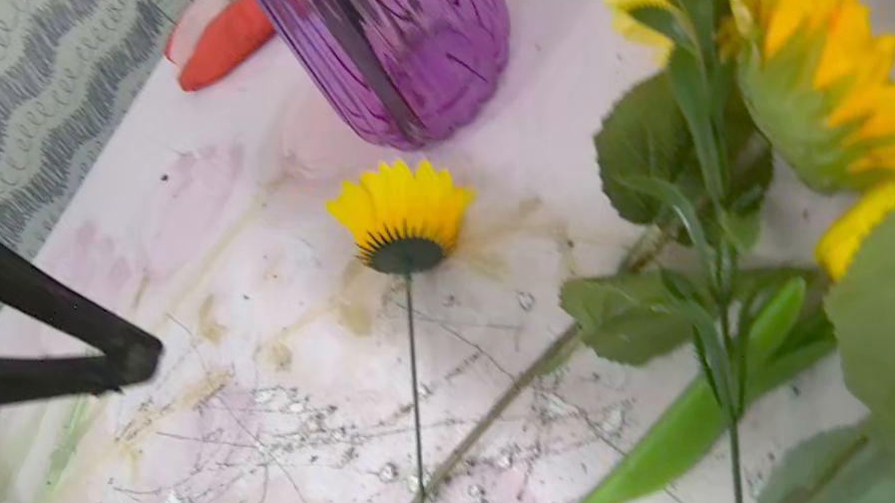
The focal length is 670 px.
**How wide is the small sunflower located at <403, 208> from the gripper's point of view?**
Approximately 2.1 inches.

